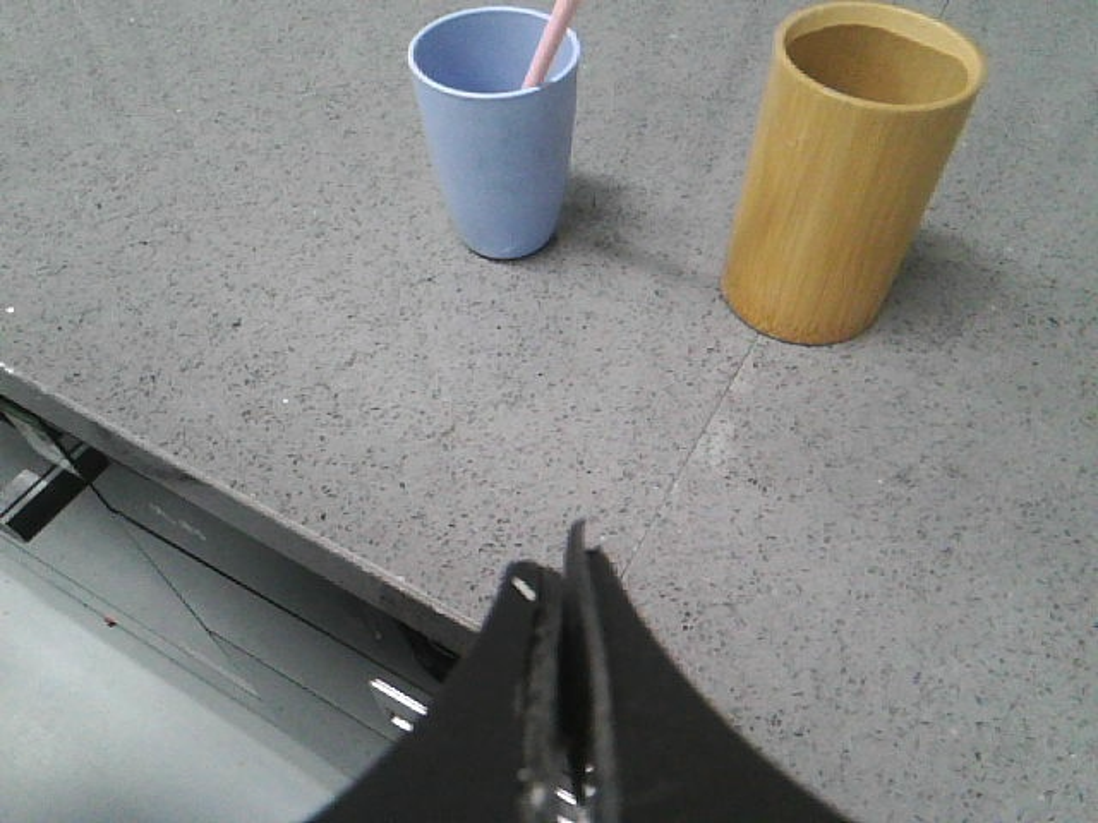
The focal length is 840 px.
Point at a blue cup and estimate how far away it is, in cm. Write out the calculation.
Pixel: (498, 132)
Opposite edges: (426, 132), (572, 132)
Size in the image = 572 - 426 = 146 px
Physical size ~ 6.9 cm
Depth = focal length * physical size / size in the image = 840 * 6.9 / 146 = 39.7 cm
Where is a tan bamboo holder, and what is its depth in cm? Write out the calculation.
Pixel: (875, 84)
Opposite edges: (755, 134), (924, 210)
Size in the image = sqrt((924 - 755)**2 + (210 - 134)**2) = 185 px
Physical size ~ 7.7 cm
Depth = focal length * physical size / size in the image = 840 * 7.7 / 185 = 35.0 cm
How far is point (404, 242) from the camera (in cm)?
46.6
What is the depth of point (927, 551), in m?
0.344
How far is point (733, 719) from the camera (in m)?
0.303
